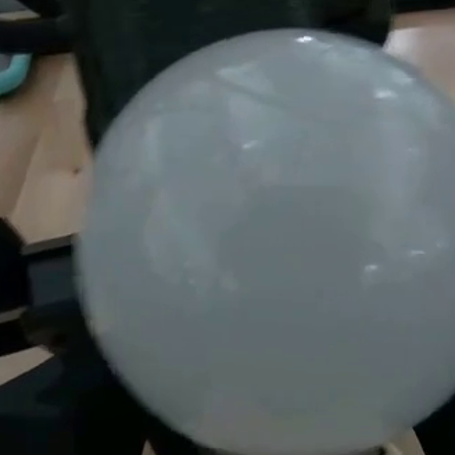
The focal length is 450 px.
From the wrist camera view, how far is the bulb at (292, 243) from the fingertips? Roughly is fine.
Answer: About 5 cm.
